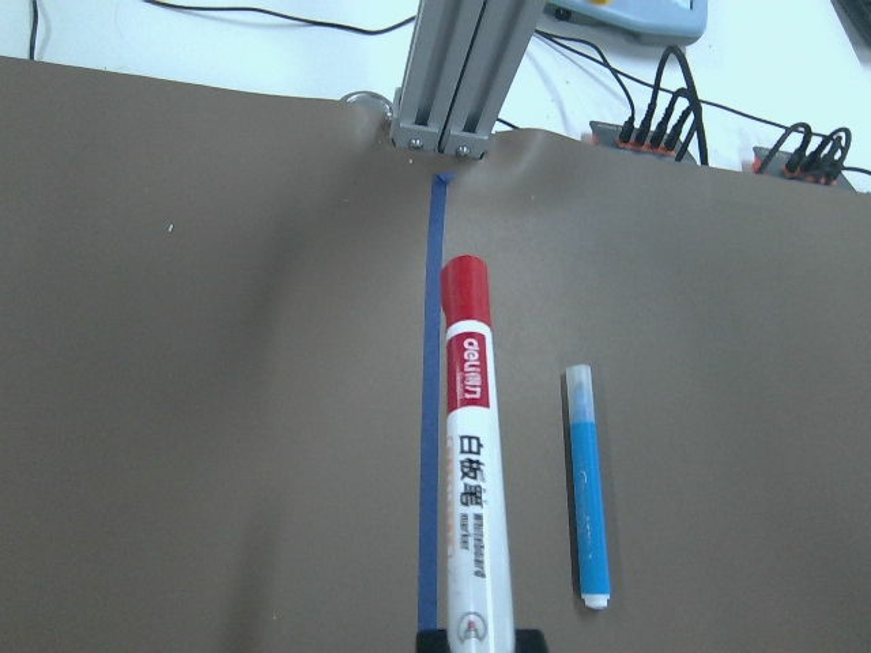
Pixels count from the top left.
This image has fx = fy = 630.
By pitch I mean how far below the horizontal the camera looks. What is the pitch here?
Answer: 64°
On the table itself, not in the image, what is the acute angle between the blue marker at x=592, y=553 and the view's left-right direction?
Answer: 89°
